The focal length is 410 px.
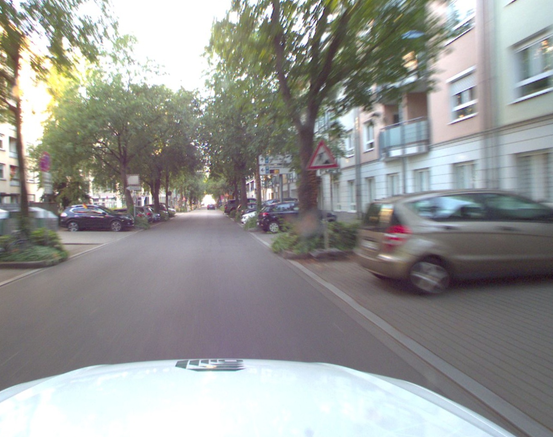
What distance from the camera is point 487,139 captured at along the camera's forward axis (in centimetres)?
1417

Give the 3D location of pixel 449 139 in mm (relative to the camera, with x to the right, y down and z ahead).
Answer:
(6016, -2841, 16192)

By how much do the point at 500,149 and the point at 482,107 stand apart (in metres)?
1.61

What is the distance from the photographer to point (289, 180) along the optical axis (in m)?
41.4

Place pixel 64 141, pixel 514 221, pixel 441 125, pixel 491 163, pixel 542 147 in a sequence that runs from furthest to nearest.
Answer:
1. pixel 64 141
2. pixel 441 125
3. pixel 491 163
4. pixel 542 147
5. pixel 514 221

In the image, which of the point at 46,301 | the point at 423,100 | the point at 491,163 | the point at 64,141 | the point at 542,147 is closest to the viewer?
the point at 46,301

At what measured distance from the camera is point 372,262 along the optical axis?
7242mm

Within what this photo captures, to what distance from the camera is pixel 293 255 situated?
1137cm

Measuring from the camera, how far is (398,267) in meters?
6.54

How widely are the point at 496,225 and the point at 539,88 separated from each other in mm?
9049

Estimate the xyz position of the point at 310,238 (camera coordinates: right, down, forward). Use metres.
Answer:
(0.81, 0.51, 11.75)

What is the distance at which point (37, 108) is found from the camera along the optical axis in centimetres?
1208

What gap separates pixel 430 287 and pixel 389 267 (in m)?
0.67

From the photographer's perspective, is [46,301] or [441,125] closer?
[46,301]

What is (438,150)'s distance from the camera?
55.9 ft

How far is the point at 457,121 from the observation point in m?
15.7

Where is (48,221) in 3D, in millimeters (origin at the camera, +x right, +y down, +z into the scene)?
(-6922, 99, 11490)

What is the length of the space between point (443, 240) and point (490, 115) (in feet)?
29.1

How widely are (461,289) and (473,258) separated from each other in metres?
0.53

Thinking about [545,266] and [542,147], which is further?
[542,147]

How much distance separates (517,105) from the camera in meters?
12.9

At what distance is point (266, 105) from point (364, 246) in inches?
229

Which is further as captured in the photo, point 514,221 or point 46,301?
point 514,221
